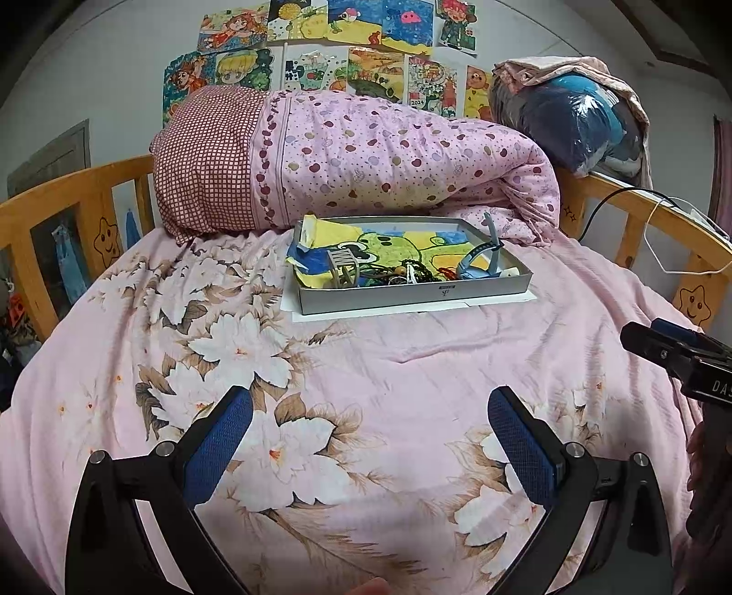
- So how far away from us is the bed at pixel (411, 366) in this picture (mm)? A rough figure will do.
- about 264 mm
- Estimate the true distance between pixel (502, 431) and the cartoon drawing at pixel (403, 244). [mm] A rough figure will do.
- about 442 mm
